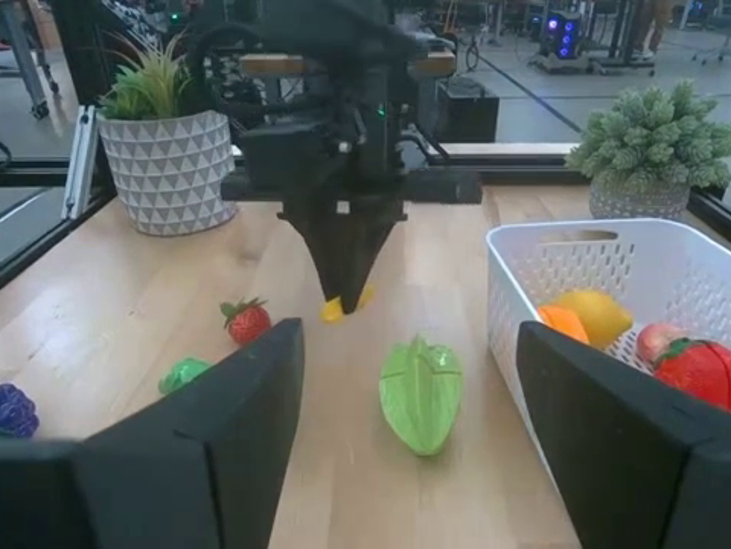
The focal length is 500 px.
Toward which side of the frame must the leaf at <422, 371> be moved to get to the strawberry at <247, 317>? Pick left or right.
[A] left
[B] right
A
To steer the gripper away from the leaf, which vertical direction in the image is correct?
[A] up
[B] down
A
